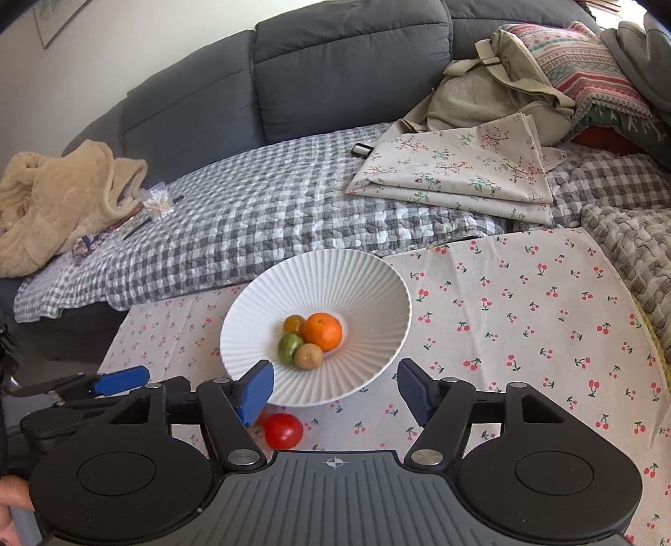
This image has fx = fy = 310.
the surface at 186,337 depth estimate	17.1 inches.
lens-to-surface at 448,434 distance	2.5 inches.
less depth (the surface at 565,387 vs the surface at 440,337)	The surface at 565,387.
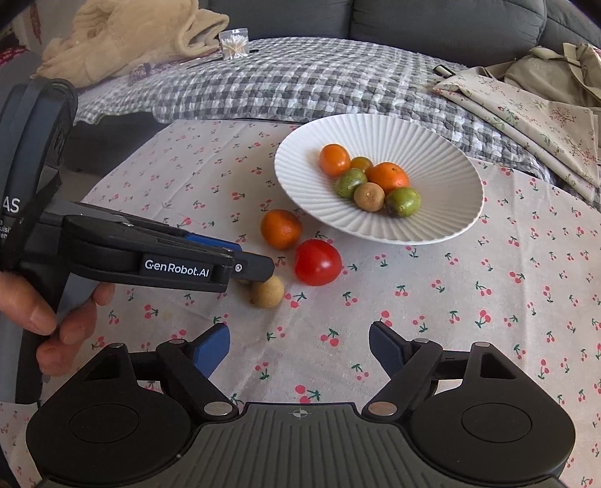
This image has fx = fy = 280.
the surface at 298,306 depth estimate	8.7 inches.
lens-to-surface at 117,129 distance	23.6 inches.
less depth (the surface at 228,108 vs the surface at 154,41)	The surface at 228,108.
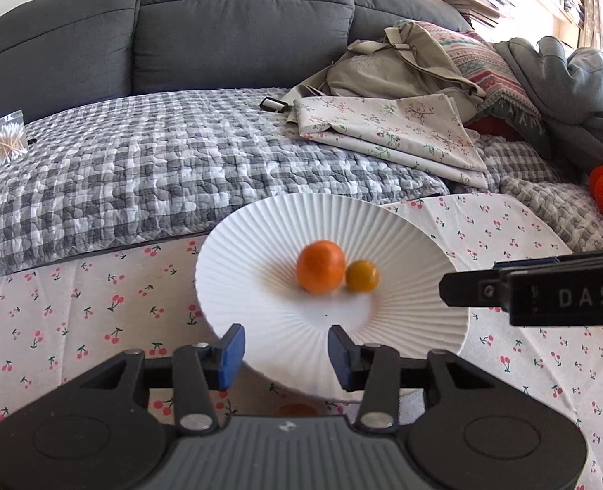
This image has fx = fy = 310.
the surface at 506,447 depth estimate	1.7 inches.
lens-to-surface at 327,0 distance	25.8 inches.
less depth (the surface at 371,108 vs the surface at 392,255)	The surface at 392,255.
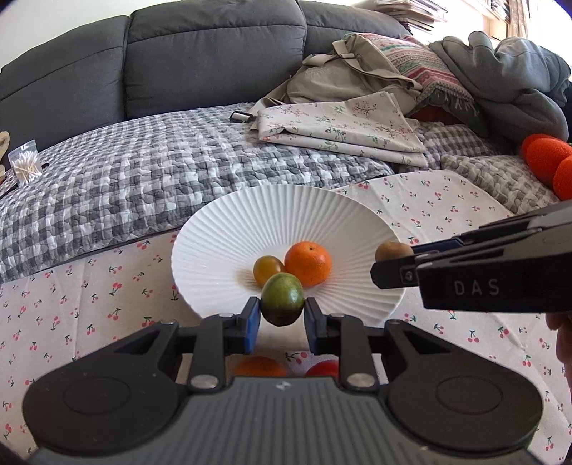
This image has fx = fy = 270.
the surface at 244,13 depth estimate	24.1 inches.
lens-to-surface at 461,288 distance	3.2 inches.
less depth (the surface at 456,171 vs the surface at 476,267)	The surface at 476,267.
